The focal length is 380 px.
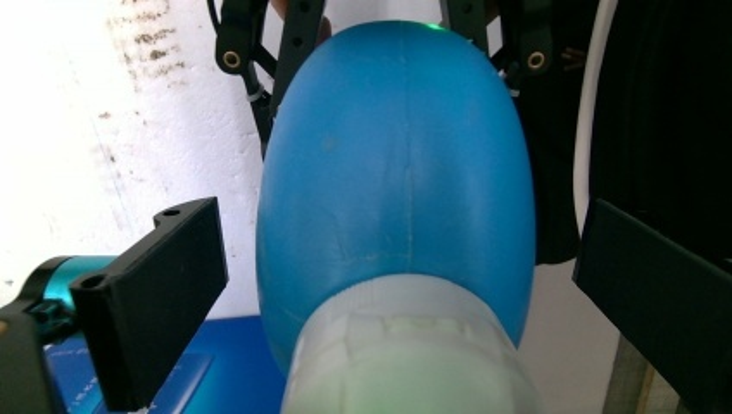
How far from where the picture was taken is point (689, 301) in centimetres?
6.8

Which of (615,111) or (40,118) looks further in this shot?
(615,111)

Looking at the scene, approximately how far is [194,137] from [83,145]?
0.270 ft

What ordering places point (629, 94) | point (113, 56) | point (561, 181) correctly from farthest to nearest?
point (561, 181)
point (629, 94)
point (113, 56)

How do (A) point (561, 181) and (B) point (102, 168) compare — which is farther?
(A) point (561, 181)

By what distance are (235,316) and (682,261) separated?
1.067 ft

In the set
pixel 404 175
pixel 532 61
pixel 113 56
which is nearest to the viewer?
pixel 404 175

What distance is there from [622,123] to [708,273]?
1.021ft

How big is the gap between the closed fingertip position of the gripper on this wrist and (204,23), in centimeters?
22.5

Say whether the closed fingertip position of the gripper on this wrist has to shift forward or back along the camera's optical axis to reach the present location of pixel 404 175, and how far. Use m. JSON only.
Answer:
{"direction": "back", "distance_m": 0.033}

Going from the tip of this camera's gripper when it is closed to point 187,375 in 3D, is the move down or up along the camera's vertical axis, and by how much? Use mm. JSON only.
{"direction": "down", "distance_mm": 112}

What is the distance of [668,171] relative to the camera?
0.312 metres

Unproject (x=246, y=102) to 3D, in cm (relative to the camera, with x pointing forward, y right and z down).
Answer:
(27.0, -8.7, -7.6)

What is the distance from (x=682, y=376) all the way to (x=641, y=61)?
0.307 m

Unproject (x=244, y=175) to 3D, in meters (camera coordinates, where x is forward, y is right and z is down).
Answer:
(0.288, -0.094, -0.025)

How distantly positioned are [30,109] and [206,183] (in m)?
0.130

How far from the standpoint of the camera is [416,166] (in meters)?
0.078

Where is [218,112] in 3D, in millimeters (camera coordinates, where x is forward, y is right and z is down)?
(272, -108, -69)

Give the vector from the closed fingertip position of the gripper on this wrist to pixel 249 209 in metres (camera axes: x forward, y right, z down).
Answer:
(0.184, -0.102, -0.006)

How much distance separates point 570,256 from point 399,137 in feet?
1.265

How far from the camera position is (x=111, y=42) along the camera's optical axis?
9.98 inches

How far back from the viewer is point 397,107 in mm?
85

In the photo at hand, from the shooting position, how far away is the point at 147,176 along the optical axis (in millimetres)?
285

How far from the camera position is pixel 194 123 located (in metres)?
0.273

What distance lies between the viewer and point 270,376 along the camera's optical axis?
25.7 cm

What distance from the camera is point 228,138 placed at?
278mm

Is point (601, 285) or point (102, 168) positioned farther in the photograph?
point (102, 168)
